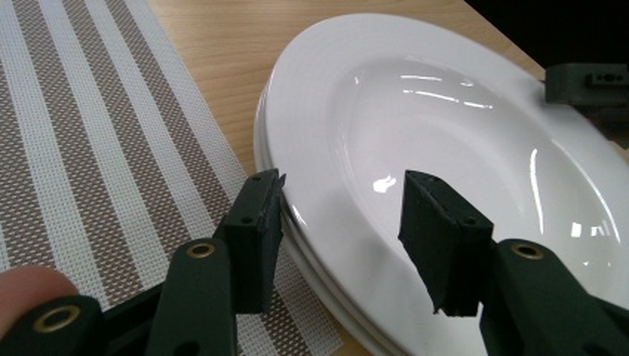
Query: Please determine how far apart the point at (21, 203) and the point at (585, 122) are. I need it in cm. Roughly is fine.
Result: ~31 centimetres
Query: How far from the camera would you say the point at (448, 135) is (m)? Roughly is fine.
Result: ~0.21 metres
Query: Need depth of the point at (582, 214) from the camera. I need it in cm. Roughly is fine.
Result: ~18 centimetres
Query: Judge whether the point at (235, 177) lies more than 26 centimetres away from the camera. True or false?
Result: False
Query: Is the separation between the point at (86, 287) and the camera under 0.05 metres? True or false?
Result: False
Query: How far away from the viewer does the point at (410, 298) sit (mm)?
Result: ~90 millimetres
